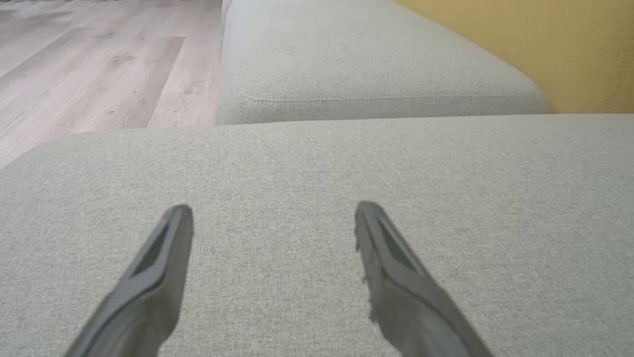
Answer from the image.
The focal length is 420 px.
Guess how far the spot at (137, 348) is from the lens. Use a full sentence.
In camera coordinates, the spot at (137, 348) has a depth of 67 mm.

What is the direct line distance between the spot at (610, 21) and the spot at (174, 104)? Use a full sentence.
The distance separating the spot at (610, 21) and the spot at (174, 104) is roughly 1243 mm.

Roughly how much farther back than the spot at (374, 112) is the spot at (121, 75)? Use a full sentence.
With the spot at (374, 112) set to zero depth, the spot at (121, 75) sits at 1019 mm.

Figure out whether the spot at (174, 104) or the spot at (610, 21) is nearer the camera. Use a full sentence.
Depth-wise, of the spot at (610, 21) and the spot at (174, 104), the nearer is the spot at (610, 21).

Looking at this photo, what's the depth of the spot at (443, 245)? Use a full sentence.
The range from the camera to the spot at (443, 245) is 297 mm.

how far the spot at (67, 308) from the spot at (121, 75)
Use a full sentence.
The distance separating the spot at (67, 308) and the spot at (121, 75) is roughly 1688 mm.

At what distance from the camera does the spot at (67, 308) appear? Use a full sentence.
Along the camera's viewing axis, the spot at (67, 308) is 237 mm out.

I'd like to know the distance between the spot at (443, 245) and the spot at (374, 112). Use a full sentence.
The spot at (443, 245) and the spot at (374, 112) sit about 404 mm from each other.

